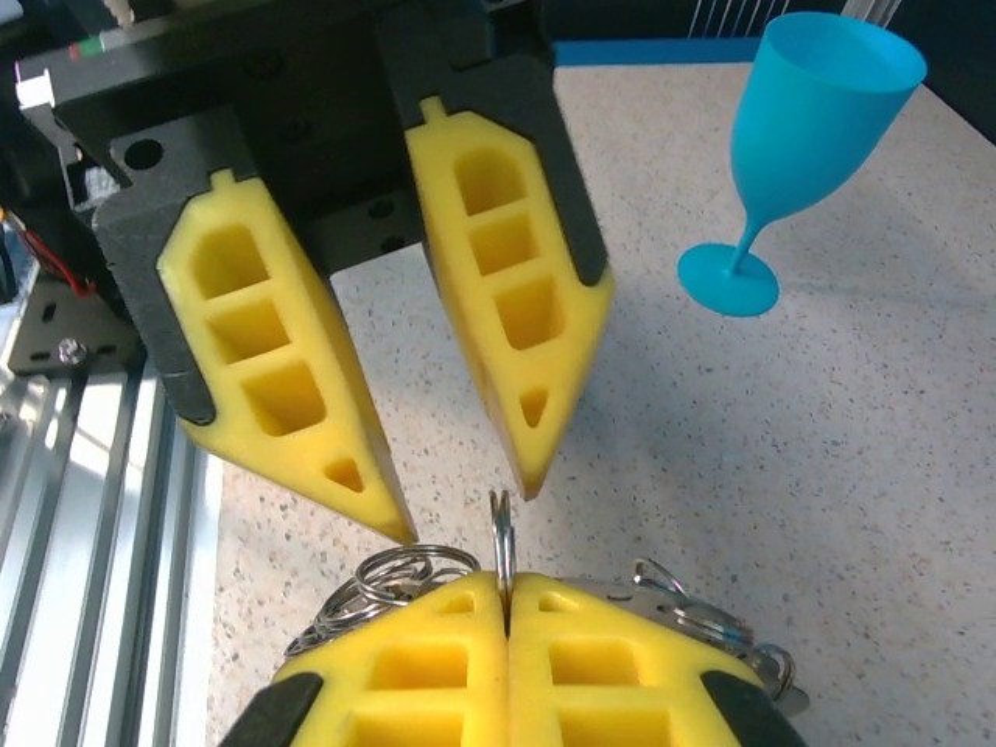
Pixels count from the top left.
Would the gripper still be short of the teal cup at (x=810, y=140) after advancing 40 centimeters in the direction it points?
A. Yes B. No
B. No

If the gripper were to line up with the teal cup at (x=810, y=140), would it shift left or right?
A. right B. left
A. right

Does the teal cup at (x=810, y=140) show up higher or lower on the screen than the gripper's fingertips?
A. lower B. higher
B. higher

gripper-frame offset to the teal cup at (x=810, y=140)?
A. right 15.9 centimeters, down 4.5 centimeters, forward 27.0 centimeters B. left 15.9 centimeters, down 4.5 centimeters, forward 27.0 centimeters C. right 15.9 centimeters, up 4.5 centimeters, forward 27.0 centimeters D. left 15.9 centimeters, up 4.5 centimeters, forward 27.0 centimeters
C. right 15.9 centimeters, up 4.5 centimeters, forward 27.0 centimeters

